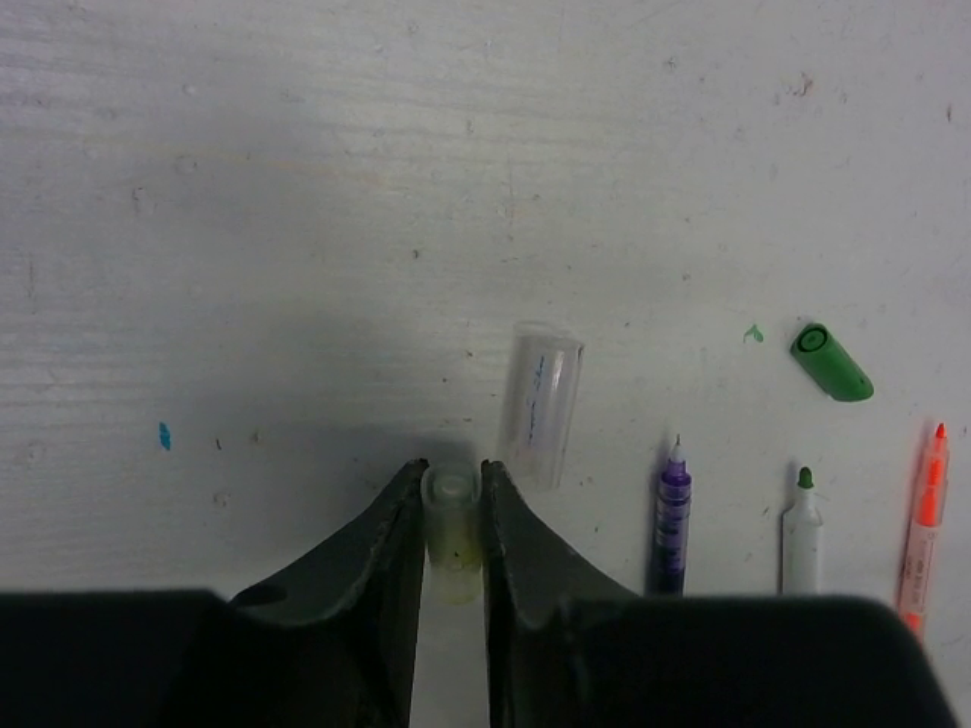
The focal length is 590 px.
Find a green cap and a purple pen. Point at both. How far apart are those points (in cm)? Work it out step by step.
Green cap: at (817, 349), depth ≈ 17.9 cm
Purple pen: at (669, 560), depth ≈ 18.5 cm
Difference across the image ≈ 7.9 cm
Depth difference = 18.5 − 17.9 = 0.6 cm
Distance = √(difference across the image² + depth difference²) = √(7.9² + 0.6²) = 7.9 cm
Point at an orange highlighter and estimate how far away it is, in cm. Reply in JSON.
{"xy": [932, 484], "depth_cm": 22.8}
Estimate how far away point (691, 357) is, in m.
0.170
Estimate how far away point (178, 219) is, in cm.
11.3
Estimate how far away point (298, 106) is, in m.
0.114
